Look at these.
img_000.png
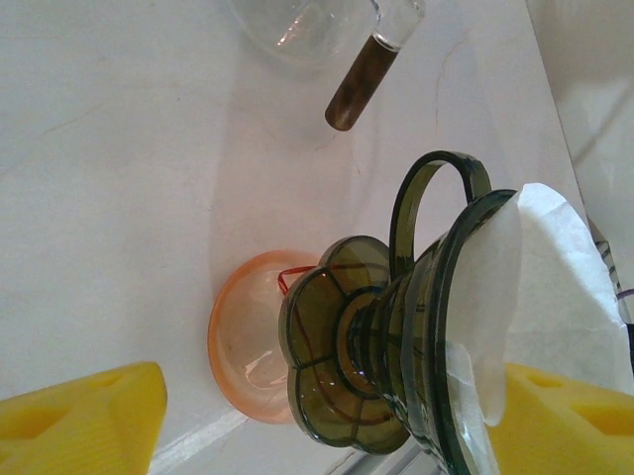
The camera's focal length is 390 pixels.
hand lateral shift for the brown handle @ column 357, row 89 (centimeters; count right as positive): +2.2
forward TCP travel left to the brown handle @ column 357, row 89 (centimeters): 19.0
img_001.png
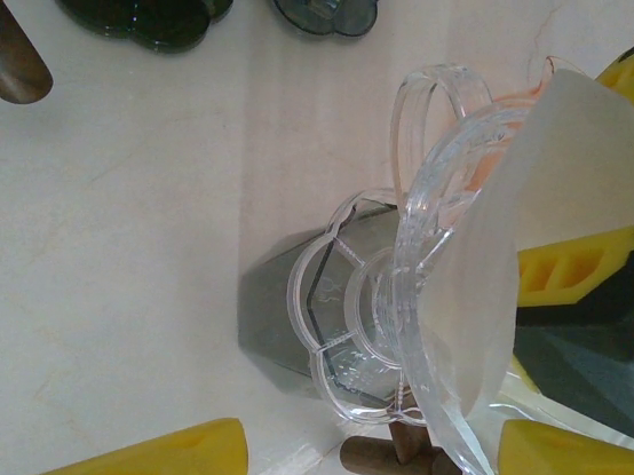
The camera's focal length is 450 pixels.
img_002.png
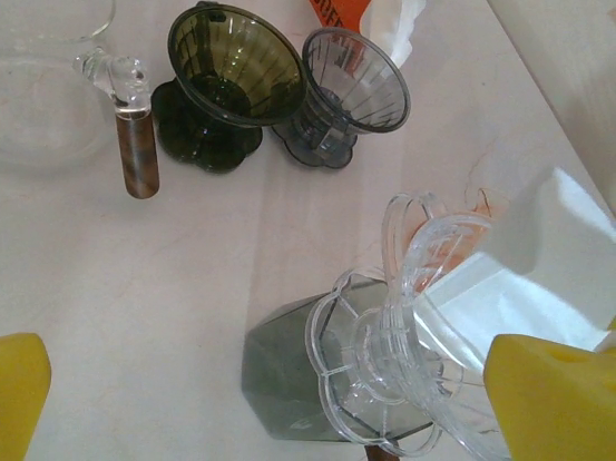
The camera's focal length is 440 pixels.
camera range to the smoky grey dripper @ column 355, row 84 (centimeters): 40.5
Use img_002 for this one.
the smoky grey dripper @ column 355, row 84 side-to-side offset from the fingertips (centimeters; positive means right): +8.5
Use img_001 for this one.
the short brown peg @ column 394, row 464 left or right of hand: right
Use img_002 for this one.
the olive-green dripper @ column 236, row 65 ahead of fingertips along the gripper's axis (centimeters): 29.6
